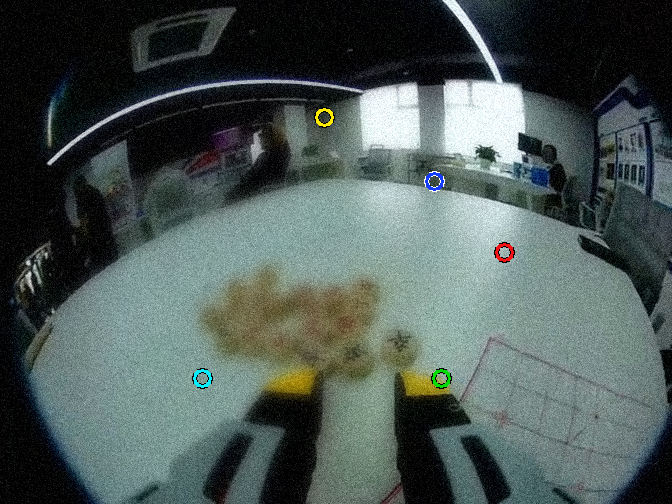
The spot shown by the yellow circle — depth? around 5333 millimetres
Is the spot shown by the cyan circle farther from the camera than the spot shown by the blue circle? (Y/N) N
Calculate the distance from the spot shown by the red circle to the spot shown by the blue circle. around 4435 millimetres
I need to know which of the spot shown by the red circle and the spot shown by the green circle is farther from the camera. the spot shown by the red circle
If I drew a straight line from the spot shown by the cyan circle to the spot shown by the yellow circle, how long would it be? around 6982 millimetres
